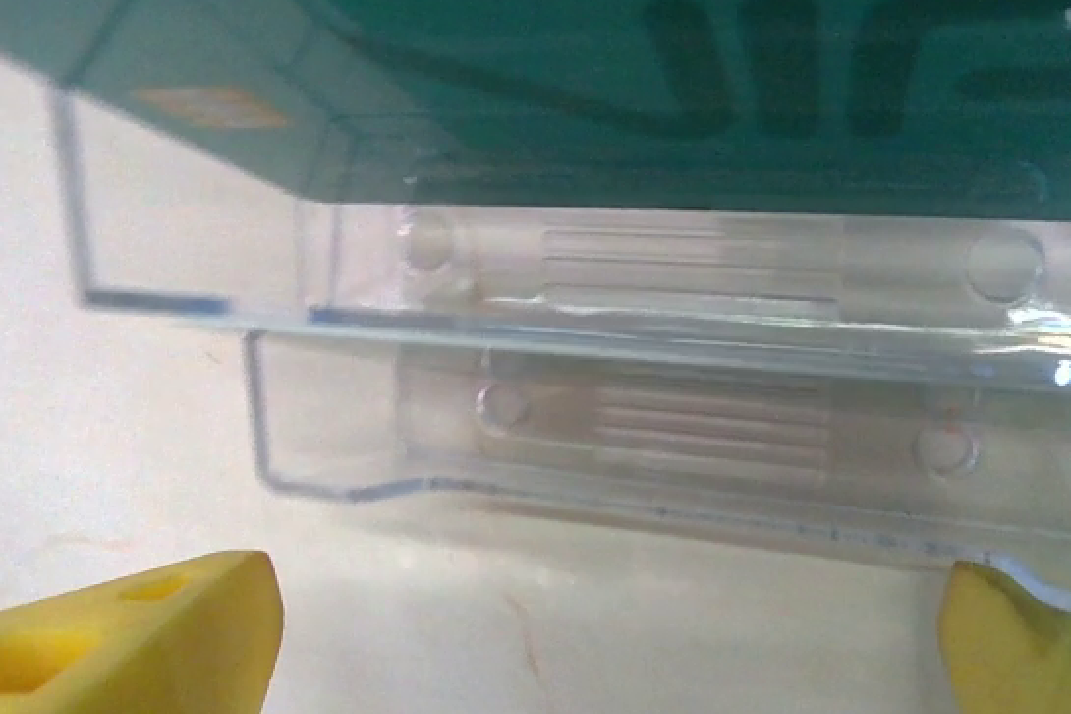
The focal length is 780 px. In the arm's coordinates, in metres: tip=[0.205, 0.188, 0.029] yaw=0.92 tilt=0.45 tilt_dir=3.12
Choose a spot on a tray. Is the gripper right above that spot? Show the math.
Tray: at (645, 374)
Spot straight below the gripper: (648, 535)
Error right in the image ≈ -0.001 m
Error up in the image ≈ 0.024 m
Image right, in the arm's axes = (cos(yaw), sin(yaw)) = (cos(0.92), sin(0.92)) = (0.606, 0.796)
Image up, in the arm's axes = (-sin(yaw), cos(yaw)) = (-0.796, 0.606)
Move = error right · image right + error up · image up = -0.001 · (0.606, 0.796) + 0.024 · (-0.796, 0.606) = (-0.020, 0.014) m
Target = tip + move = (0.205, 0.188) + (-0.020, 0.014) = (0.185, 0.202) m
Length of the move = √((-0.020)² + 0.014²) = 0.024 m
Lined up (within 0.02 m)? 0.024 ≥ 0.02, so no
